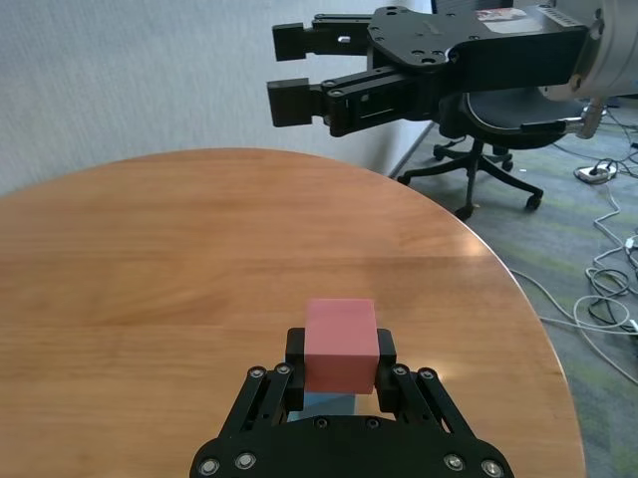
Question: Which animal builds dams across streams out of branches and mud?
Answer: The beaver

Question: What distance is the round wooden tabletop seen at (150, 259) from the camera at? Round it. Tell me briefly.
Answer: About 36 cm from the camera.

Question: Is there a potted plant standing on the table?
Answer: No, there is no potted plant on the table.

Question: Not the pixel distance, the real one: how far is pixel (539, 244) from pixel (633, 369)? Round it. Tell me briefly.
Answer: 56 cm

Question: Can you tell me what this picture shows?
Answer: A black robot gripper has a pinkish-red block between its fingers over a wooden table, with another robot gripper reaching in from the upper right.

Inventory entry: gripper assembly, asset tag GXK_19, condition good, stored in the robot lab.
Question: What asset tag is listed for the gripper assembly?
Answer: The asset tag listed is GXK_19.

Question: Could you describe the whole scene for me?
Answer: A curved-edge wooden table fills much of the view, and a black gripper at the bottom has a pinkish-red block between its fingers, with something blue just beneath it. A second black gripper extends in from the upper right. Behind the table are a pale wall, a dark office chair on wheels and loose cables on a greyish-green floor.

